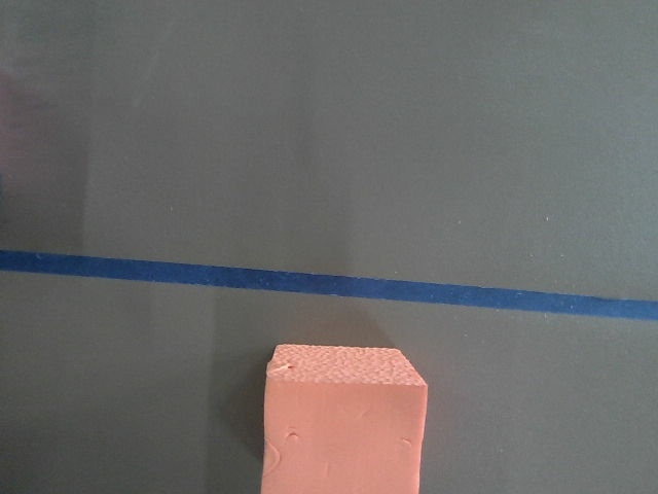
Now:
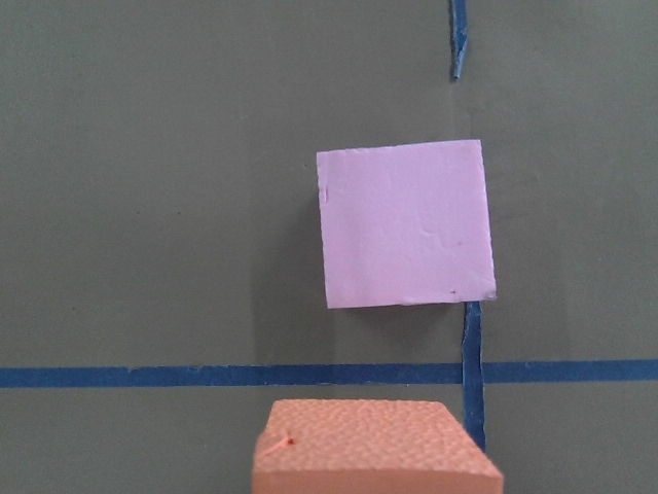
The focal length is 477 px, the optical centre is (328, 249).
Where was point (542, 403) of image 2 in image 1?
[47, 295]
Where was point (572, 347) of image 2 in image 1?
[85, 242]
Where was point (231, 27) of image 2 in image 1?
out of view
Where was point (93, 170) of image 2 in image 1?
out of view
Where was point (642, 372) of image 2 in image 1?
[150, 273]
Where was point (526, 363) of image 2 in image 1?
[37, 254]
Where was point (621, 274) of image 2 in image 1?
[145, 175]
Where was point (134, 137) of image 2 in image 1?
out of view
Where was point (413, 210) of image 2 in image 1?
out of view
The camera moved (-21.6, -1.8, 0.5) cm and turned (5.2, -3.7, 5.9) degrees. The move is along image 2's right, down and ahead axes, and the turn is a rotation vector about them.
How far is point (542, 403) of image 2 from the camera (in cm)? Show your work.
In image 1: (47, 295)
Lens distortion: small
Without the rotation = (47, 295) rotated by (-5.2, 3.7, -5.9) degrees = (91, 363)
Disparity in x = 91 - 542 = -451 px
Pixels from centre = 91 - 328 = -237 px
Depth = (focal length × move right - pixels from centre × move ahead) / disparity = (477 × (-21.6) - (-237) × 0.5) / (-451) = (-10303.2 - (-118.5)) / (-451) = -10184.7 / (-451) = 22.6 cm
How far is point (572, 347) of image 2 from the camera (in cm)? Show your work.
In image 1: (85, 242)
Lens distortion: small
Without the rotation = (85, 242) rotated by (-5.2, 3.7, -5.9) degrees = (124, 308)
Disparity in x = 124 - 572 = -448 px
Pixels from centre = 124 - 328 = -204 px
Depth = (focal length × move right - pixels from centre × move ahead) / disparity = (477 × (-21.6) - (-204) × 0.5) / (-448) = (-10303.2 - (-102)) / (-448) = -10201.2 / (-448) = 22.8 cm
